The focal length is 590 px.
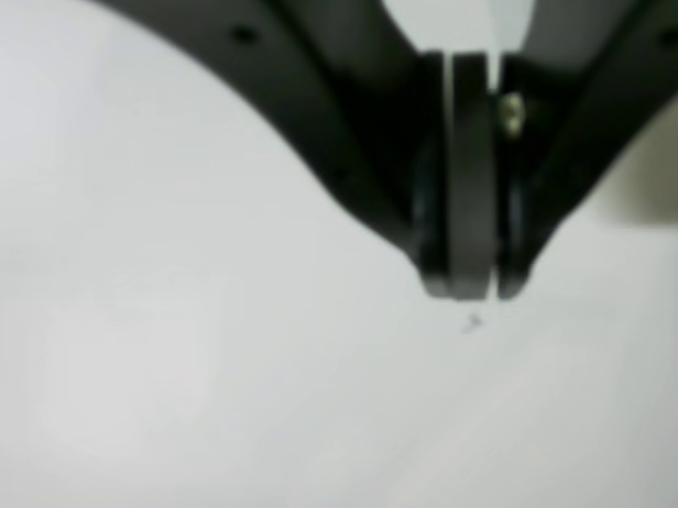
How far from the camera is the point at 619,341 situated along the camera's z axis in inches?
6.80

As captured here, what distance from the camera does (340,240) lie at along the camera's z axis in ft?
0.53

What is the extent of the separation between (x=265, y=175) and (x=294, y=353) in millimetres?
50

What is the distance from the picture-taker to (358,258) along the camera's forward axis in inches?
6.47

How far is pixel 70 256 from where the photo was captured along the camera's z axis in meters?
0.16

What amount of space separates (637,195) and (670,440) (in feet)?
0.27

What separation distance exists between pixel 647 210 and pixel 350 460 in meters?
0.12

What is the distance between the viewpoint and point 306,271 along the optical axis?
0.542 ft

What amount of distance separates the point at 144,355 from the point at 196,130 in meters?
0.06

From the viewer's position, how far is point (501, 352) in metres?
0.17

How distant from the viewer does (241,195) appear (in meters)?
0.16

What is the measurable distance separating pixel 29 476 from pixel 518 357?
13.3 cm

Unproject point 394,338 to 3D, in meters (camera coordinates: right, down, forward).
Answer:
(0.015, 0.024, 0.171)

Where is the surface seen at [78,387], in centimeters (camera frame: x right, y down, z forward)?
(-6.5, 3.3, 17.2)

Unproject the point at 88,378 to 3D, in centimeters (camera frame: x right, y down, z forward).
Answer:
(-6.2, 3.1, 17.2)

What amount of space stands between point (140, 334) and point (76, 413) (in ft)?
0.08

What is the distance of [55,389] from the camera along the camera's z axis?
17.2 cm

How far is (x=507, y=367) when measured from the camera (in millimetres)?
174
